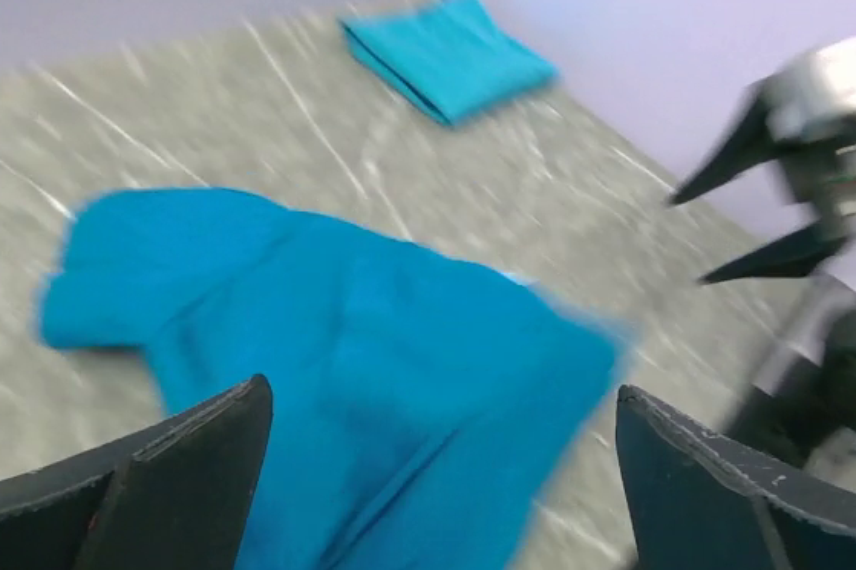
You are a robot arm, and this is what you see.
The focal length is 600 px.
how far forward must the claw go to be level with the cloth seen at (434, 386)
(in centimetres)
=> 19.2
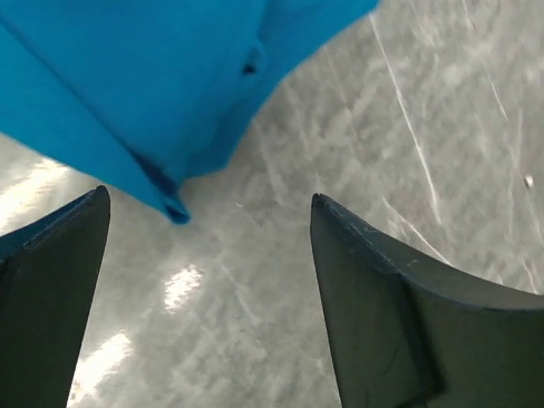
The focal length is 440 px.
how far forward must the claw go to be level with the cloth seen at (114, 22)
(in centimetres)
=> 9.0
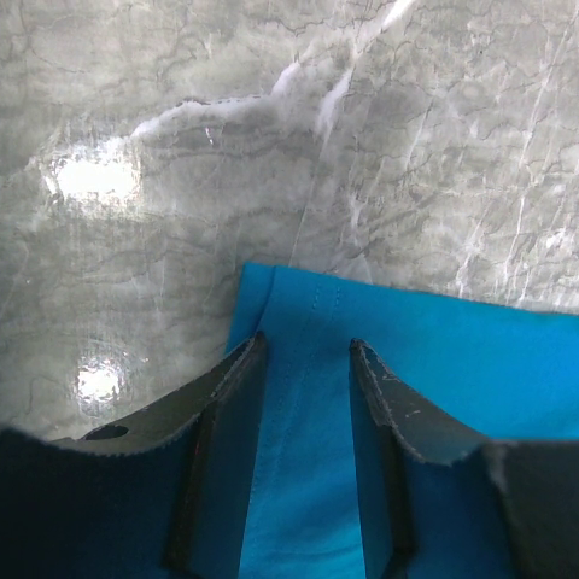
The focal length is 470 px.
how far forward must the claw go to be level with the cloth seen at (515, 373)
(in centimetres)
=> 1.0
